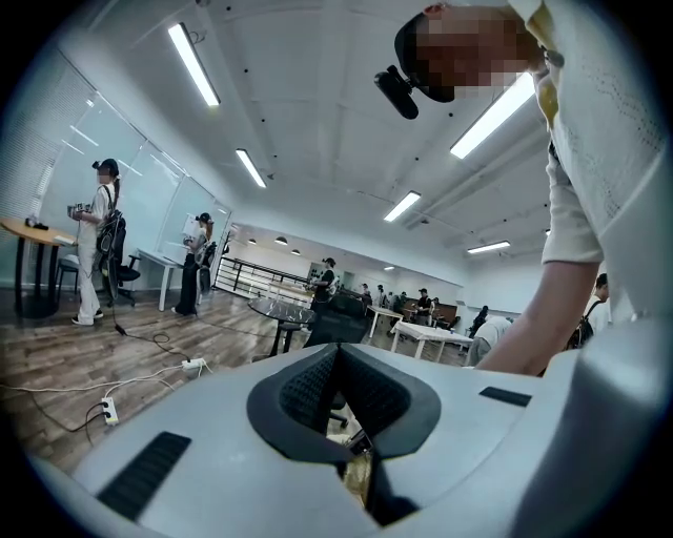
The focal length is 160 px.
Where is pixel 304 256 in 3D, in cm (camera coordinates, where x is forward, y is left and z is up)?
(655.6, 141.3, 51.3)

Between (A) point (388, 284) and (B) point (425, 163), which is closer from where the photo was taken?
(B) point (425, 163)

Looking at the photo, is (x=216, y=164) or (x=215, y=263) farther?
(x=215, y=263)

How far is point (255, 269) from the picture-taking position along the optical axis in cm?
551.2

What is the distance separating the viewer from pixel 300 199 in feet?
17.497

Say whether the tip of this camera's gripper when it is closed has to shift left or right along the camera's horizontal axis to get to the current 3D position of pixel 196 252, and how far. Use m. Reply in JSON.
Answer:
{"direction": "left", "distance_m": 2.417}

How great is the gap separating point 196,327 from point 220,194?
13.491ft

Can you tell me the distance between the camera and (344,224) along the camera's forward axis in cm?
541.9

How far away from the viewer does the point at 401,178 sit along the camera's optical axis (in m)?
3.643

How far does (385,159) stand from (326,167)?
1725 millimetres

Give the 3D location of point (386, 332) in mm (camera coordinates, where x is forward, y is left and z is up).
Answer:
(5889, -1933, -2540)

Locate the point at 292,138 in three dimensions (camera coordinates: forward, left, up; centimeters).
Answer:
(323.6, 114.0, 332.4)

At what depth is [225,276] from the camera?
5.030m

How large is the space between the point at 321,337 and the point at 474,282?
700.3cm

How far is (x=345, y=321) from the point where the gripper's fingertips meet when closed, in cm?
159.3

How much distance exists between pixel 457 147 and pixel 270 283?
15.218 feet

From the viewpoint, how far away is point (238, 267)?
5699 millimetres

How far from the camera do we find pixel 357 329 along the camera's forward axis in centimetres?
157.0

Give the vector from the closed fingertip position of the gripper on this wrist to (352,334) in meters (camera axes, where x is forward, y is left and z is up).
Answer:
(1.434, -0.145, -0.622)

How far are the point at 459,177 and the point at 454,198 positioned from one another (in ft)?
2.204

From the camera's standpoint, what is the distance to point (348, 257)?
22.513 ft

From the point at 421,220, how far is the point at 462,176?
2203mm

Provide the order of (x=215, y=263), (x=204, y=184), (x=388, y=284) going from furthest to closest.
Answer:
(x=388, y=284) → (x=215, y=263) → (x=204, y=184)

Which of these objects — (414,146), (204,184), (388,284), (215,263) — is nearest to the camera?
(414,146)

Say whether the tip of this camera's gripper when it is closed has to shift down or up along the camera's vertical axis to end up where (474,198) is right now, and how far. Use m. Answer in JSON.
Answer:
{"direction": "up", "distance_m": 1.829}

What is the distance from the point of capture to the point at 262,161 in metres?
4.046

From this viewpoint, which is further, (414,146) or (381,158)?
(381,158)
